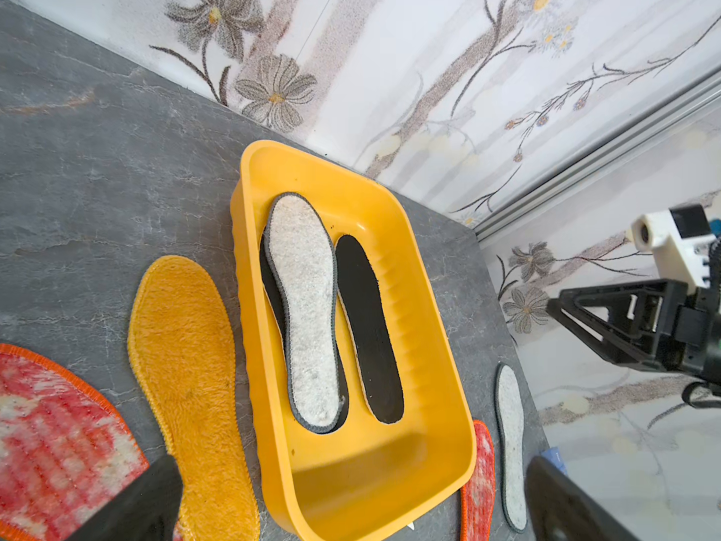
Which way should the camera turn, right or left, for the red speckled insole @ 29,448 to still be visible after whatever is at the centre of the current view has left the frame?
A: left B: right
A
Would the red-orange speckled insole @ 479,492 survive a crop that discards everything to the right of the gripper?
A: yes B: no
B
Which of the red speckled insole @ 29,448 or the red-orange speckled insole @ 479,492 would a ball rolled straight from the camera at constant speed hit first, if aimed at each in turn?
A: the red-orange speckled insole B: the red speckled insole
B
Which way would a fan aimed from the felt insole @ 359,292 at the red-orange speckled insole @ 479,492 push the air, right or left as seen by the camera?
A: right B: left
A
To slide the red speckled insole @ 29,448 until it touches the black insole @ 273,290, which way, right or left, must the red speckled insole @ 29,448 be pushed as seen in the image?
A: left B: right
B
Considering only the red speckled insole @ 29,448 and the red-orange speckled insole @ 479,492, is the red-orange speckled insole @ 479,492 in the background or the foreground?
A: the background B: the foreground
A
